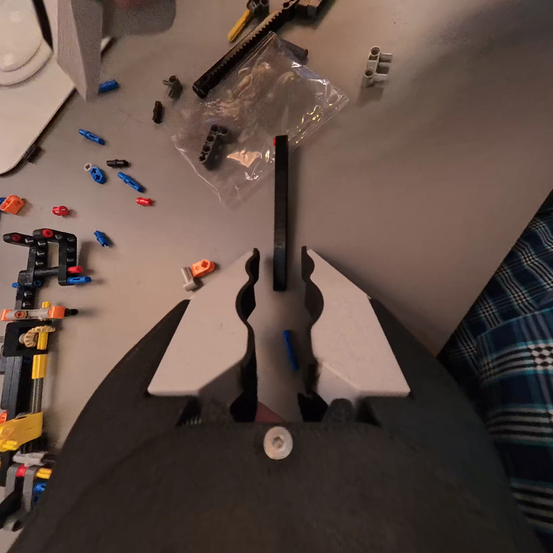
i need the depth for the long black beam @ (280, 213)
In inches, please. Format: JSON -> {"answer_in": 6.2}
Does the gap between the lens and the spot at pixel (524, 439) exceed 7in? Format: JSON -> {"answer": false}
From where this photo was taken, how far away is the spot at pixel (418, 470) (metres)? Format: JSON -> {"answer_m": 0.045}
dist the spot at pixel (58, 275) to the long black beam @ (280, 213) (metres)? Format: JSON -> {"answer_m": 0.172}
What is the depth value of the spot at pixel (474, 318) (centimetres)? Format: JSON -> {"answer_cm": 16.1}
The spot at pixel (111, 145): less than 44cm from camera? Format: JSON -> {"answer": true}
